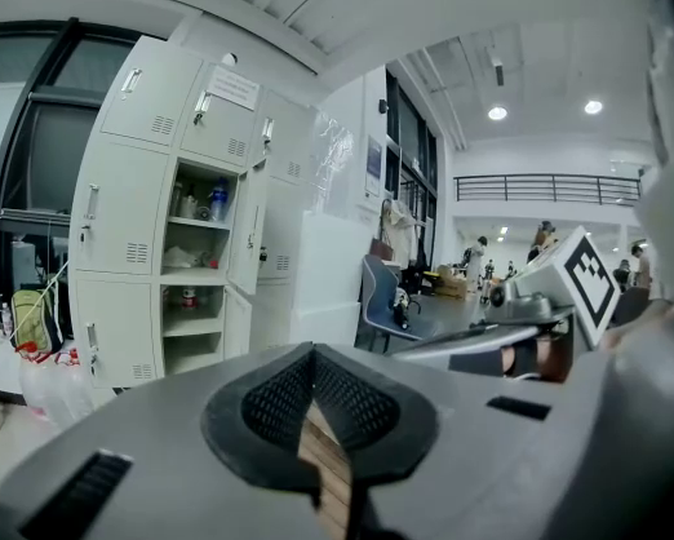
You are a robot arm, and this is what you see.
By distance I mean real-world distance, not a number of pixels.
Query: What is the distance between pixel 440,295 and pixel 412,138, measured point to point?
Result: 12 ft.
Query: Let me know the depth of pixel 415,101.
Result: 13 ft.
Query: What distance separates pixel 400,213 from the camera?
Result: 8 ft.
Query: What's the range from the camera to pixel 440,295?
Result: 15 ft.
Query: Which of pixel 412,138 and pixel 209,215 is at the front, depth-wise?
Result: Pixel 209,215.
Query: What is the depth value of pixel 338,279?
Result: 4 ft.
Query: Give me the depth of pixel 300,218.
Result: 3 ft.
